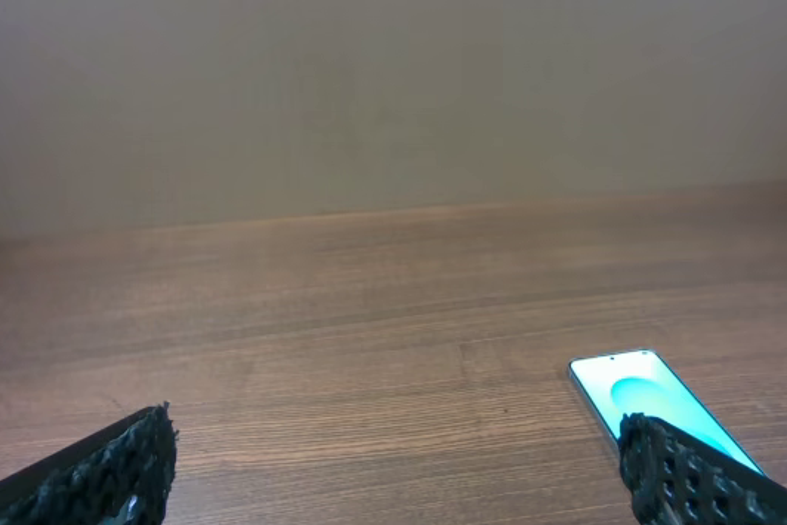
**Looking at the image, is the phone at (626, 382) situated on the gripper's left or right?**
right

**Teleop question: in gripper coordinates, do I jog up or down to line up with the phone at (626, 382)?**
down

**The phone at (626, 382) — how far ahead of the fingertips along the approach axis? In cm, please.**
19.0 cm

